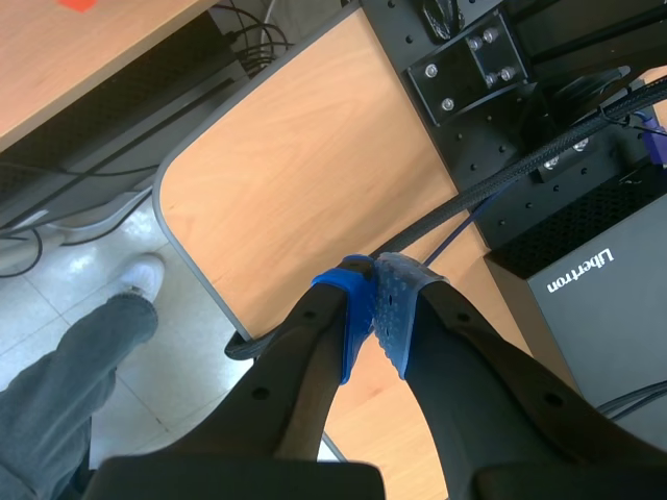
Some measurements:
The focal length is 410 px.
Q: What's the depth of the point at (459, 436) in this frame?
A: Roughly 3.3in.
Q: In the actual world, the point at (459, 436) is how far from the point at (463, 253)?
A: Roughly 12.8in.
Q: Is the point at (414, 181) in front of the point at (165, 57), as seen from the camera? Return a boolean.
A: True
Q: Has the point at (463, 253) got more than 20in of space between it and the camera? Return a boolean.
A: False
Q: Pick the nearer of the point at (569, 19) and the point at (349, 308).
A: The point at (349, 308).
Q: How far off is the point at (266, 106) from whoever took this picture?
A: Roughly 13.3in.
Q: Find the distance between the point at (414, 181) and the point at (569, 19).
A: Roughly 6.5in.
